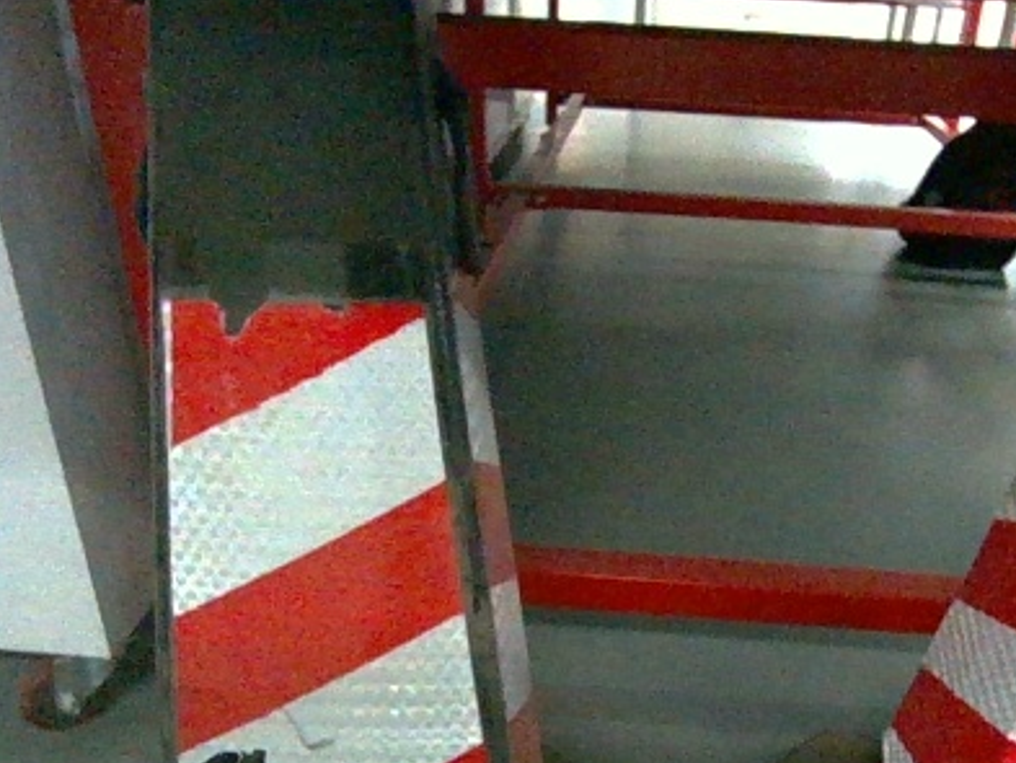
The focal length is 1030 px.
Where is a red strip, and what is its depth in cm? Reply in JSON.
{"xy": [329, 611], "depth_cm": 43.1}
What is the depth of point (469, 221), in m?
0.40
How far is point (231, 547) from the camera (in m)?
0.41
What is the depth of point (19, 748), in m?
0.85
